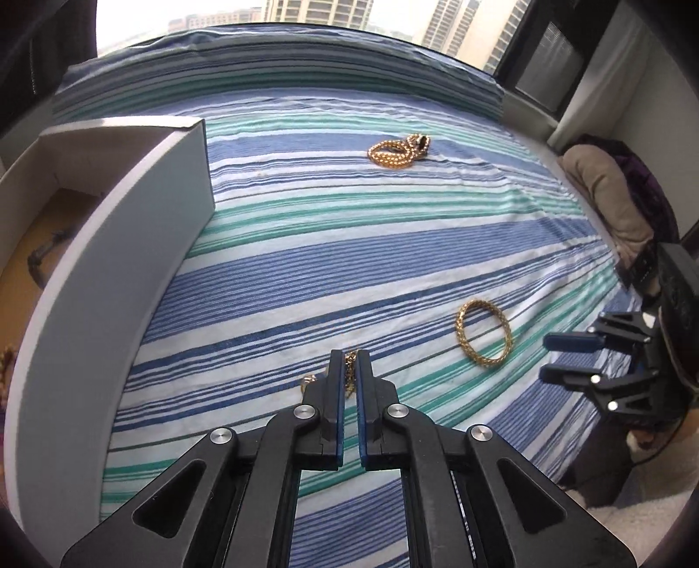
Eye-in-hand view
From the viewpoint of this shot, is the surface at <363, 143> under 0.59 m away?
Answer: yes
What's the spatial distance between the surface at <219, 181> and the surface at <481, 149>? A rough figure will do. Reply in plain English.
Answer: Straight-line distance, the surface at <219, 181> to the surface at <481, 149>: 0.50 m.
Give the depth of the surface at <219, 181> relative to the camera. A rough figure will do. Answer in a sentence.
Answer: The depth at the surface at <219, 181> is 0.26 m.
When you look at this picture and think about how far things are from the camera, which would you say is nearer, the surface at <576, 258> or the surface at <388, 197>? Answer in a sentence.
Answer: Measured from the camera, the closer of the surface at <576, 258> and the surface at <388, 197> is the surface at <388, 197>.
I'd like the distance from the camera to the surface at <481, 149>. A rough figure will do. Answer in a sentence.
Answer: The distance from the camera to the surface at <481, 149> is 0.47 m.
